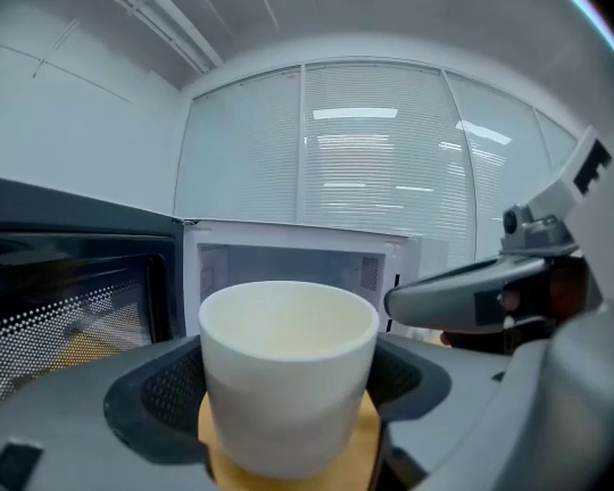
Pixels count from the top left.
How far from the camera would you say the cup at 289,379 is? Measure in meters.
approximately 0.051m
Between the spot at 373,176 and the spot at 238,91, which is further from where the shot was taken?
the spot at 238,91
Looking at this photo, what's the depth of the spot at 403,160? Measure in meters.
approximately 0.955m
Distance of the spot at 139,183 from camera < 0.47m? True or false?
false
Check whether the distance from the camera to the spot at 328,317 exceeds 0.2m. True or false?
false
Compare the spot at 357,388 with the spot at 207,194: which one is closer to the camera?
the spot at 357,388
